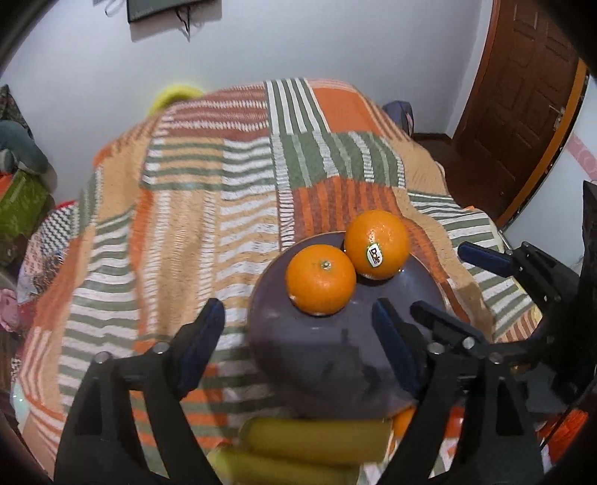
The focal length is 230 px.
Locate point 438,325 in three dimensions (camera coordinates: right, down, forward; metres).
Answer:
(0.083, 0.050, 0.112)

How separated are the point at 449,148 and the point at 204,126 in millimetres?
2112

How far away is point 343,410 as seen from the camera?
0.480ft

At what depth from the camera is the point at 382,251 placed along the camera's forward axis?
7.61 inches

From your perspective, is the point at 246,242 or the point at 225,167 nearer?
the point at 246,242

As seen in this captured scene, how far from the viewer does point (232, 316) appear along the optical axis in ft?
0.640

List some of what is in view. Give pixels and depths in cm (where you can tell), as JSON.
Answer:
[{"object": "brown door", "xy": [522, 97]}, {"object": "larger orange", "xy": [377, 244], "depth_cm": 19.5}, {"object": "smaller orange", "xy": [320, 279], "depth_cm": 18.7}, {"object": "dark purple plate", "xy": [335, 358], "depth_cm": 18.3}]

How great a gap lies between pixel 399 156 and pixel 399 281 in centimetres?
24.3

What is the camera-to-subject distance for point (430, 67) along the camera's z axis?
3.473 ft

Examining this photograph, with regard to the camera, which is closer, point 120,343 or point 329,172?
point 120,343

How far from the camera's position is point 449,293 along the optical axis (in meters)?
0.214

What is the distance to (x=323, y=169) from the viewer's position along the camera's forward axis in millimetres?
316

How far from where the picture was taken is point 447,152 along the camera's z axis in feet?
5.268

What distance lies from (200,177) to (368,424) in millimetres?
334

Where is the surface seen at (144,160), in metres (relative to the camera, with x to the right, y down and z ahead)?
(-0.225, -0.116, 0.265)

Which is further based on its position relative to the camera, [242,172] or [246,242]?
[242,172]

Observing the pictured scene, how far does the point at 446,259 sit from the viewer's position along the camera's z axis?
244 millimetres

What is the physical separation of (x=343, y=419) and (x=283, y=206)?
24.0 centimetres
